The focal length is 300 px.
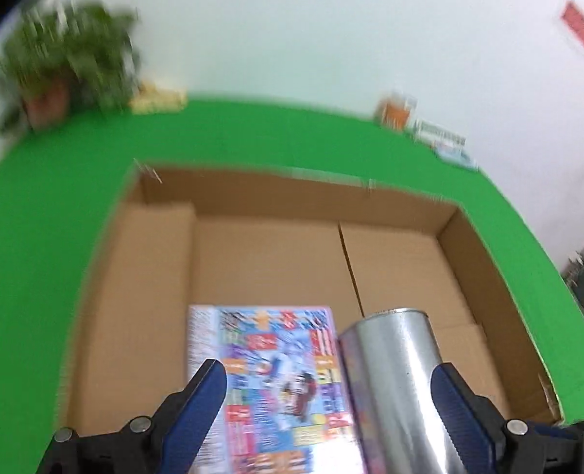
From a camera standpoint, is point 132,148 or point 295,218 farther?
point 132,148

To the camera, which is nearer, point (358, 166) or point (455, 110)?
point (358, 166)

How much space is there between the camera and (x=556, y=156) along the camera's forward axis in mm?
930

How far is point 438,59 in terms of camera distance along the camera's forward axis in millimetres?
711

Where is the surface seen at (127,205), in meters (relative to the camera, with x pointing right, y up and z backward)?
(-0.171, 0.038, -0.278)

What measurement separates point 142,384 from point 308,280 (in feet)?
0.683

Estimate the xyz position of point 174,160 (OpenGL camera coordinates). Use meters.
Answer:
(-0.208, 0.139, -0.490)

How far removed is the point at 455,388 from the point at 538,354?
0.258 metres

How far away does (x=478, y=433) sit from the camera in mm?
58

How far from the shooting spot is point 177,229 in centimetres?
28.0

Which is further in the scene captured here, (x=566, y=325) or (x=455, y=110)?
(x=455, y=110)

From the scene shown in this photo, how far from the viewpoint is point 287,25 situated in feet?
2.115

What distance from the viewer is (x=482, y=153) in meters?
0.952

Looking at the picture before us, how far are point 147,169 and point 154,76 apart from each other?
57.9 centimetres

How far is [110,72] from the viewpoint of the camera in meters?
0.567

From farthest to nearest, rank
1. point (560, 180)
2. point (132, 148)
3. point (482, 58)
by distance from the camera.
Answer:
1. point (560, 180)
2. point (482, 58)
3. point (132, 148)

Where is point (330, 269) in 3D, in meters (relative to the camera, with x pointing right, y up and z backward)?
(0.044, -0.037, -0.346)

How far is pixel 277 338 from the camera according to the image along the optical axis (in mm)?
226

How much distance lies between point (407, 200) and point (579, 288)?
2.351 meters

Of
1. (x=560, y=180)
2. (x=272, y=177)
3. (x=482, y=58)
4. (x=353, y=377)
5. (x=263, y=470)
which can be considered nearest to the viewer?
(x=263, y=470)

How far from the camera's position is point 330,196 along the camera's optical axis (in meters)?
0.371

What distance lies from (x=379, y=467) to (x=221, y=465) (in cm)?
11.3

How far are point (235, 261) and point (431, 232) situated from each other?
29.4cm
